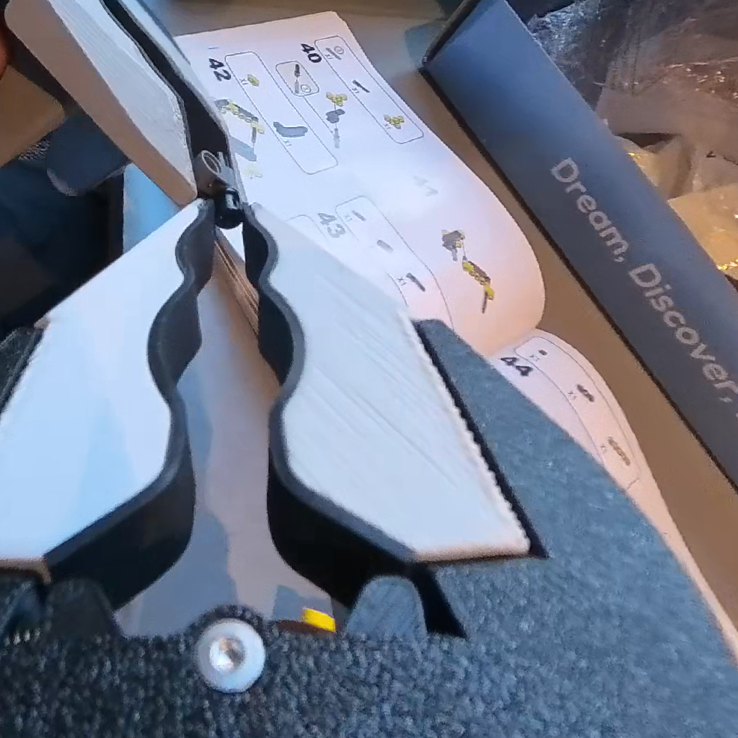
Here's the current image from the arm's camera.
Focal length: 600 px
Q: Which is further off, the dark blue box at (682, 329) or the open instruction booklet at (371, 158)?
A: The dark blue box
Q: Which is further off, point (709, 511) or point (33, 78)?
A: Point (709, 511)
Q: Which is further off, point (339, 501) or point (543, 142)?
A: Point (543, 142)
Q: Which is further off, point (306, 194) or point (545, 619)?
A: Point (306, 194)
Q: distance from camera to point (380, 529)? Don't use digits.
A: Seventy-two millimetres
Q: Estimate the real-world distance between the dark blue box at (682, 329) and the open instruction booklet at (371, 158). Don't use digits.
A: One hundred fifty-four millimetres
